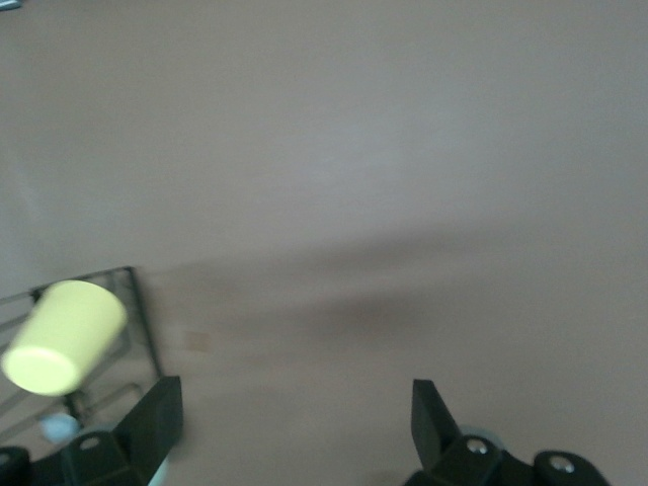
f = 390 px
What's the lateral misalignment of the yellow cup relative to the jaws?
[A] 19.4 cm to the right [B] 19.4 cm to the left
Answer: [B]
